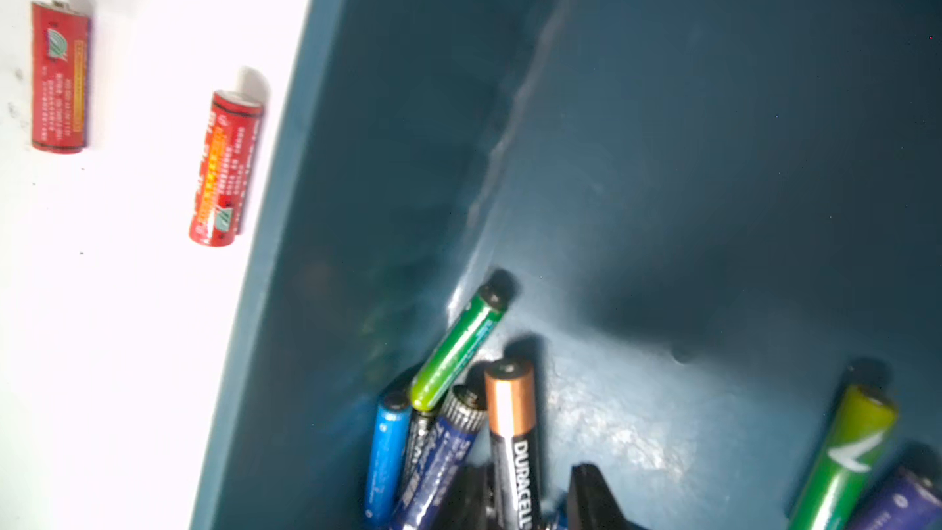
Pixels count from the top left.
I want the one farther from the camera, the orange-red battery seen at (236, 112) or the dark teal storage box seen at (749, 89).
The orange-red battery.
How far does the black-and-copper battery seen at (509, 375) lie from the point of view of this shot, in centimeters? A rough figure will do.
It's roughly 13cm from the lens.
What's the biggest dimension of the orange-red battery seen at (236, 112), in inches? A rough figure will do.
close to 2in
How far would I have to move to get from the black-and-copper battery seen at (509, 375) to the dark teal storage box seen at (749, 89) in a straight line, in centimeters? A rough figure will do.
9cm
